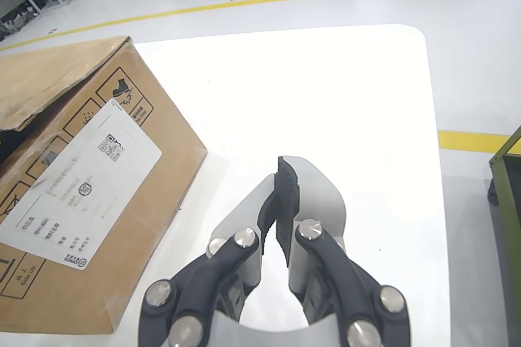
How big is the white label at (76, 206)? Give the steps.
Actual size ~ 13.2 cm
Edges: (34, 255), (142, 130)
Size in pixels = sqrt((142 - 34)**2 + (255 - 130)**2) = 165 px
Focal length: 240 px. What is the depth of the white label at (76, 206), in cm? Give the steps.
Distance from the camera = focal length * actual size / size in pixels = 240 * 13.2 / 165 = 19.2 cm
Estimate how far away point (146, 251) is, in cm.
25.8
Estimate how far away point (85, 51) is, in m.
0.204
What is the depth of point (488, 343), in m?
0.602
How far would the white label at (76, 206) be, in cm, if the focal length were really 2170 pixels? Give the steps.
Distance from the camera = focal length * actual size / size in pixels = 2170 * 13.2 / 165 = 173.6 cm
